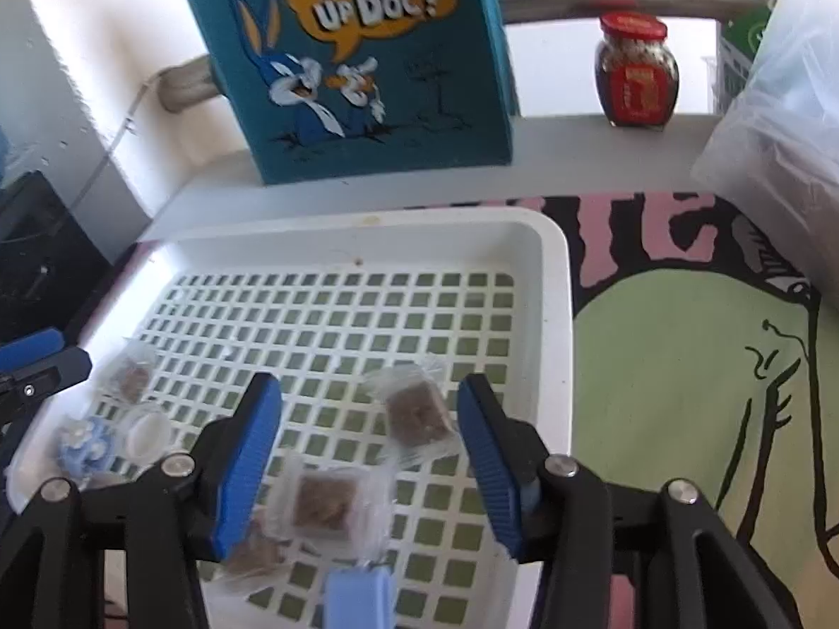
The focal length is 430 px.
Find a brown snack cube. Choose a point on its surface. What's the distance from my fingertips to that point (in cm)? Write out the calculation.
Where the fingertips would meet: at (373, 389), depth ~ 12.9 cm
Brown snack cube: at (415, 409), depth ~ 17.5 cm
Forward = object depth - fingertip depth = 17.5 - 12.9 = 4.6 cm
Right of the fingertips ~ 1.8 cm
Down from the fingertips ~ 2.2 cm
Straight-line distance = sqrt(forward**2 + right**2 + down**2) = sqrt(4.6**2 + 1.8**2 + 2.2**2) = 5.4 cm
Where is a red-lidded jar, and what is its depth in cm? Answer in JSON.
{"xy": [639, 75], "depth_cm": 29.2}
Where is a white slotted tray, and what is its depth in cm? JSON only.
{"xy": [313, 301], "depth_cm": 26.8}
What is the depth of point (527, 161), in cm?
34.2
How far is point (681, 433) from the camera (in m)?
0.148
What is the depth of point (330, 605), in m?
0.114
